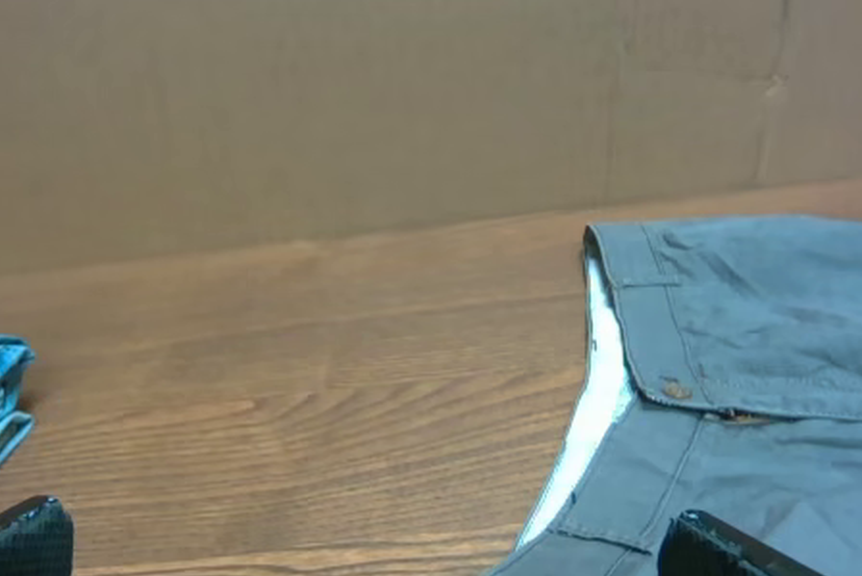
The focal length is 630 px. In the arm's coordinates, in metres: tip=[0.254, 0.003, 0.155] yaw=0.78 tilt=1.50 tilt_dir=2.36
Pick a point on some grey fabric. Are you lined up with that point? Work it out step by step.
Grey fabric: at (803, 320)
Spot straight below the gripper: below the image
Gap right in the image: about 0.270 m
Gap up in the image: about 0.286 m
Image right, in the arm's axes = (cos(yaw), sin(yaw)) = (cos(0.78), sin(0.78)) = (0.711, 0.703)
Image up, in the arm's axes = (-sin(yaw), cos(yaw)) = (-0.703, 0.711)
Move = gap right * image right + gap up * image up = 0.270 * (0.711, 0.703) + 0.286 * (-0.703, 0.711) = (-0.009, 0.393) m
Goal = tip + move = (0.254, 0.003) + (-0.009, 0.393) = (0.245, 0.396) m
Distance to move = sqrt((-0.009)^2 + 0.393^2) = 0.393 m
Lined up (within 0.02 m)? 0.393 >= 0.02, so no
